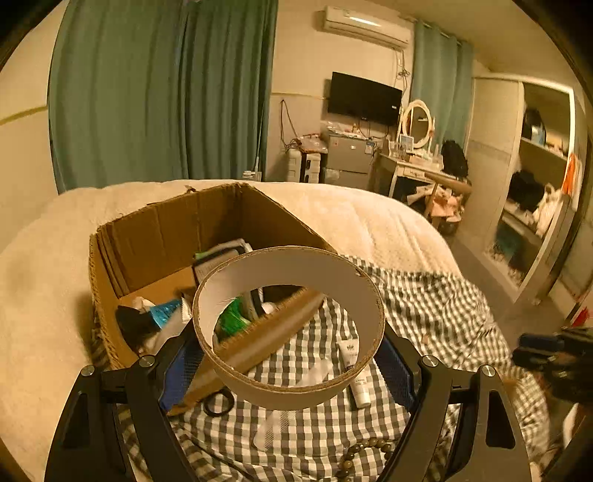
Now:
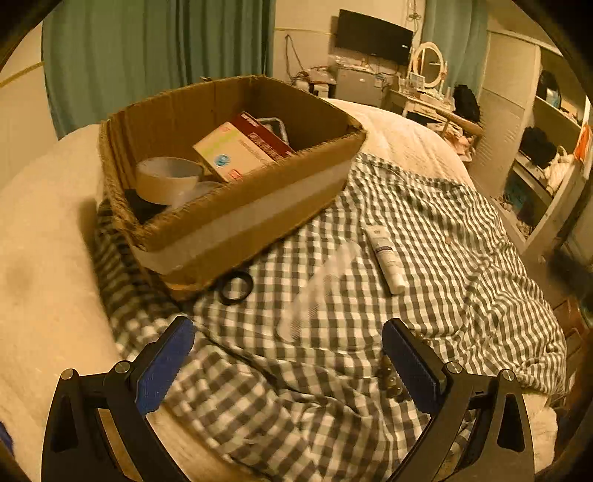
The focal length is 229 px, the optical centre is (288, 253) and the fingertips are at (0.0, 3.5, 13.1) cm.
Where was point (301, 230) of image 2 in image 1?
[279, 350]
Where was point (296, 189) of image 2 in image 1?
[271, 335]
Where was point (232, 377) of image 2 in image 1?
[216, 476]
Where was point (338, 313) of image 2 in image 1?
[307, 427]
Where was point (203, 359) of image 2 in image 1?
[192, 462]
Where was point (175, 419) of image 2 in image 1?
out of view
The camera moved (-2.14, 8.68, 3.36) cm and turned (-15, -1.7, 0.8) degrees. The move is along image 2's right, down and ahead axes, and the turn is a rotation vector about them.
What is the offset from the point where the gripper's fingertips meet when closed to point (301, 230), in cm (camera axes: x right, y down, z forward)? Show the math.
Same point in image 1: (279, 350)
Lens distortion: too large to triangulate
Depth ≈ 30.9 cm
Right of the camera = (x - centre x) · depth / focal length = (301 - 288) · 30.9 / 229 = 1.8 cm
Down from the camera = (y - centre y) · depth / focal length = (230 - 253) · 30.9 / 229 = -3.1 cm
Offset = (right, down, depth) - fingertips = (1.8, -3.1, 30.9) - (0.0, 3.5, 13.1) = (1.8, -6.6, 17.8) cm
Is that point where the fingertips would close? no
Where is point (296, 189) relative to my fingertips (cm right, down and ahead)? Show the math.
Same point in image 1: (271, 335)
Lens distortion: too large to triangulate
Depth ≈ 21.1 cm
Right of the camera ≈ 0.8 cm
Down from the camera ≈ -6.1 cm
Offset = (right, down, depth) - fingertips = (0.8, -6.1, 21.1) - (0.0, 3.5, 13.1) = (0.8, -9.6, 8.0) cm
Is that point where the fingertips would close? no
